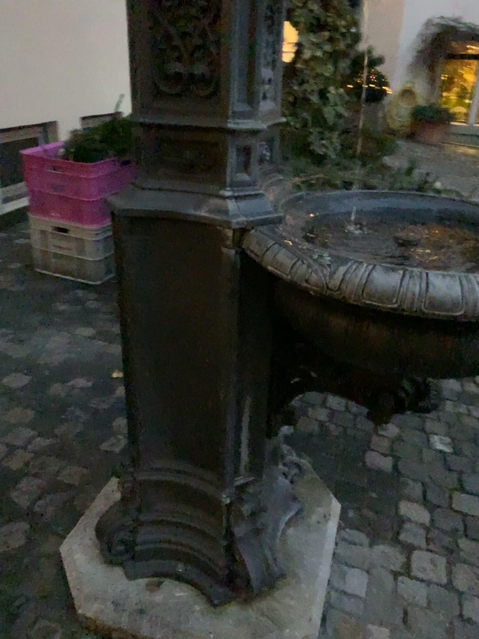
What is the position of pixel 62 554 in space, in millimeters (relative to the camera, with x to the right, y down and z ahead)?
(-468, 641, 1398)

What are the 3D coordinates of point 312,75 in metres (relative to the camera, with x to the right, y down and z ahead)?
(0.36, -1.16, 2.57)

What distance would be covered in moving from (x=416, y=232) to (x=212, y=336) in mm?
490

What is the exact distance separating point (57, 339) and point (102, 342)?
217mm

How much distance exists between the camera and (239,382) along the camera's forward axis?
1118 mm

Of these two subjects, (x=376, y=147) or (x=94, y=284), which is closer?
(x=376, y=147)

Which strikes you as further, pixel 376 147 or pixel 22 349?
pixel 376 147

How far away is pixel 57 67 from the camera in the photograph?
4215mm

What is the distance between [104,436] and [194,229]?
1209mm

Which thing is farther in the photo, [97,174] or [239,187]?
[97,174]

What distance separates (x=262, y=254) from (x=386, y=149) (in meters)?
2.11

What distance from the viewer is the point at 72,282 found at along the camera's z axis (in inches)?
122

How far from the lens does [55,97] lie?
4.25m

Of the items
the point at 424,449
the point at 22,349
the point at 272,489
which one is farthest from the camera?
the point at 22,349

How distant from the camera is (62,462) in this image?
1807 mm

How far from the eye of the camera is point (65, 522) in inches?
62.0

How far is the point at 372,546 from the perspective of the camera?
159cm

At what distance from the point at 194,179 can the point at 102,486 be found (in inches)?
41.2

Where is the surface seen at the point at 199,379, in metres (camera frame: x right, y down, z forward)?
(-0.09, 0.15, 1.15)

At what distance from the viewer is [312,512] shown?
1.53 m

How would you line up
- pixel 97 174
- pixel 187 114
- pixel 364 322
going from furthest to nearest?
1. pixel 97 174
2. pixel 187 114
3. pixel 364 322

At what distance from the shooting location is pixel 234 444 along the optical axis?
3.86ft

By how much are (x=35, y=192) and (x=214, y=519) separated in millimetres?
2384
